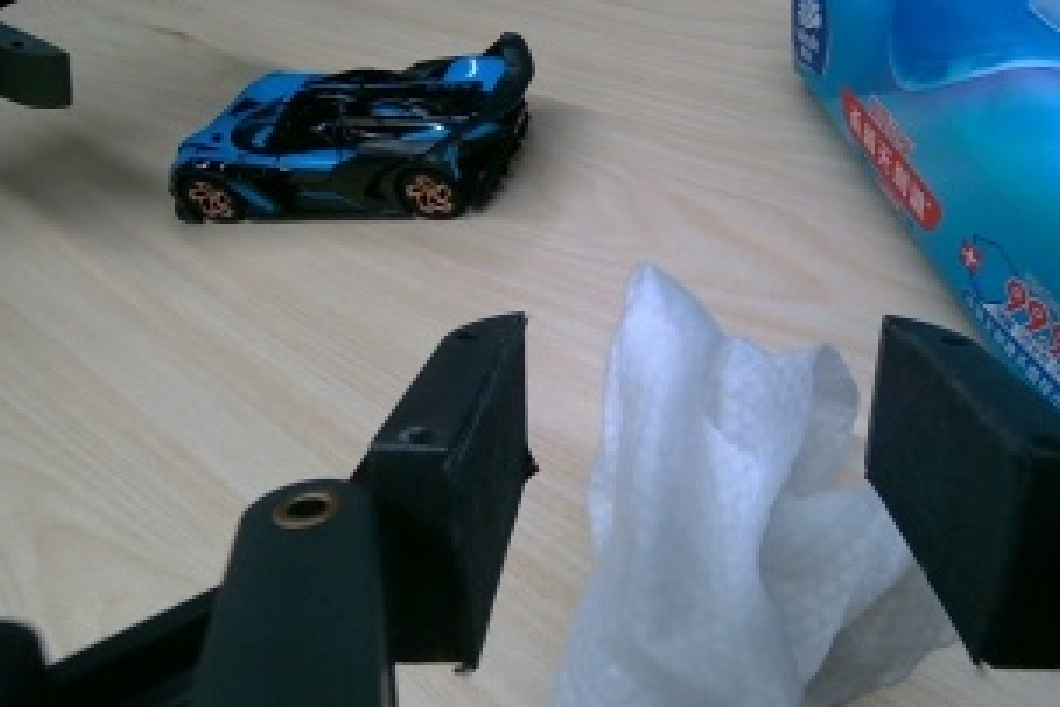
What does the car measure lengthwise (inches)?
5.2 in
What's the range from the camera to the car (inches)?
10.2 in
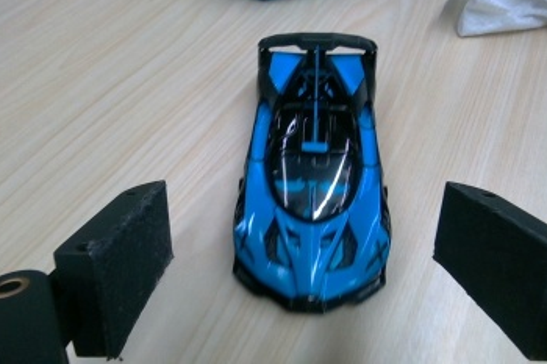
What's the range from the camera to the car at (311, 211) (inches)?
5.8 in
